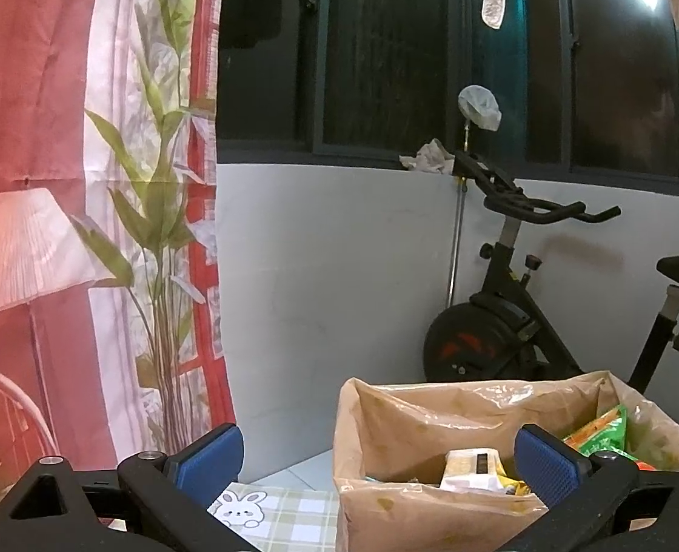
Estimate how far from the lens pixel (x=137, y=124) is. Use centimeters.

59.1 cm

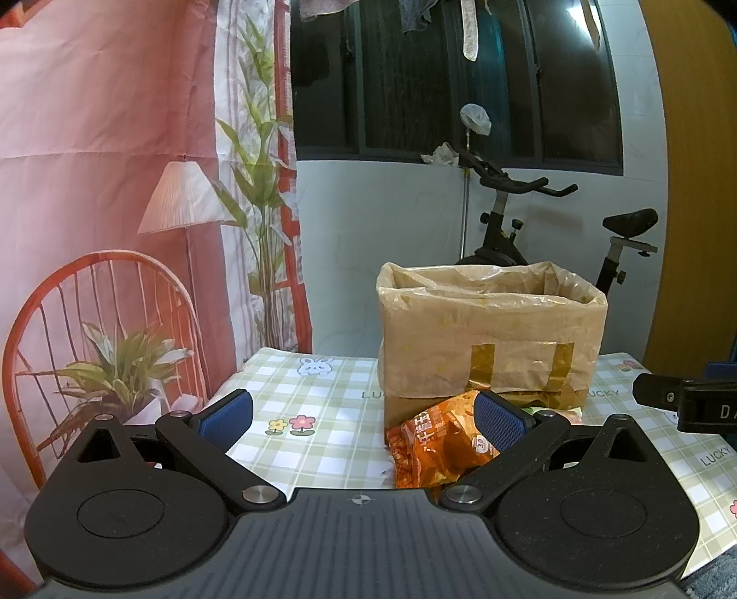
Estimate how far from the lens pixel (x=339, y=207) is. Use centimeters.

138.2 cm

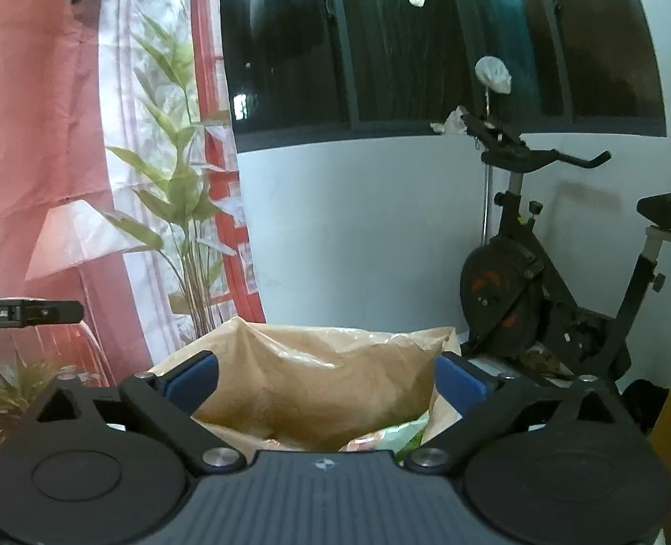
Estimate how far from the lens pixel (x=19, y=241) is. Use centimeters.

43.0 cm

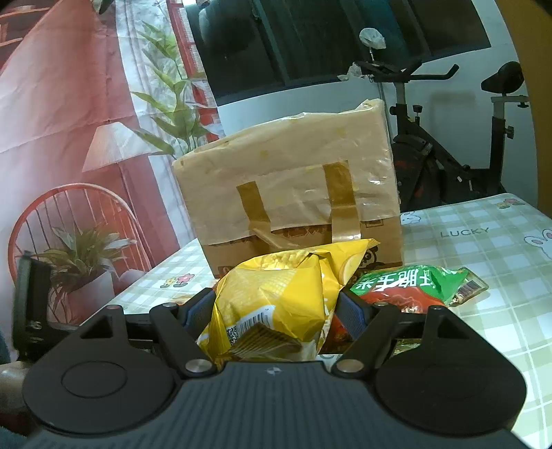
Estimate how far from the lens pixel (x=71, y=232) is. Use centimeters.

48.3 cm

